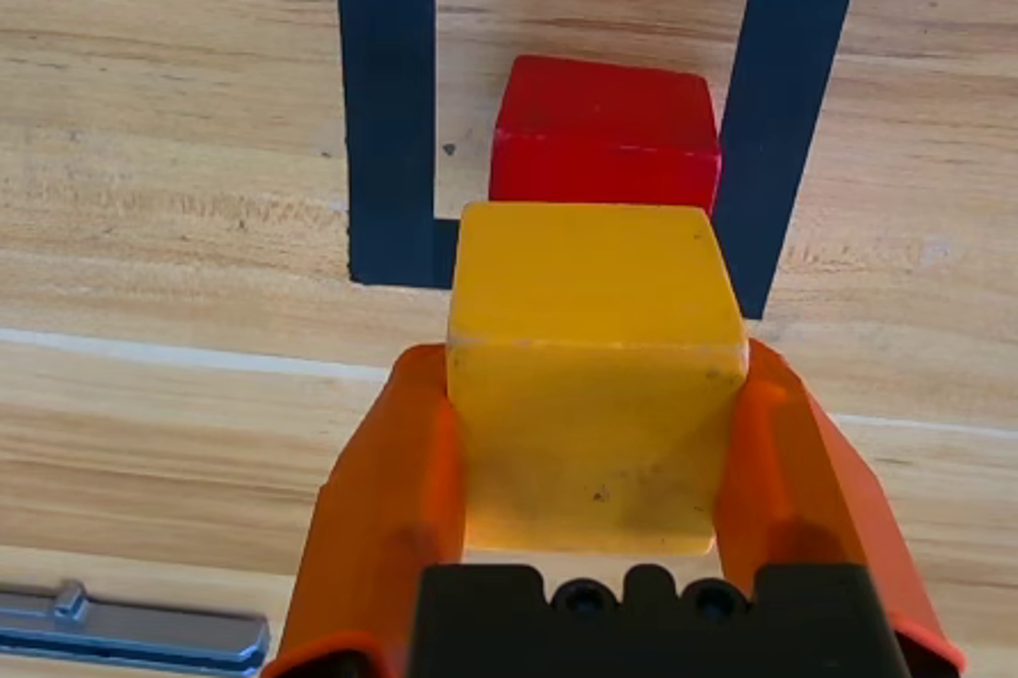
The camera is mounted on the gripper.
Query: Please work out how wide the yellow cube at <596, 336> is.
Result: Just about 0.041m.
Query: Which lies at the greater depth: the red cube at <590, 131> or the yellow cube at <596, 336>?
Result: The red cube is further away.
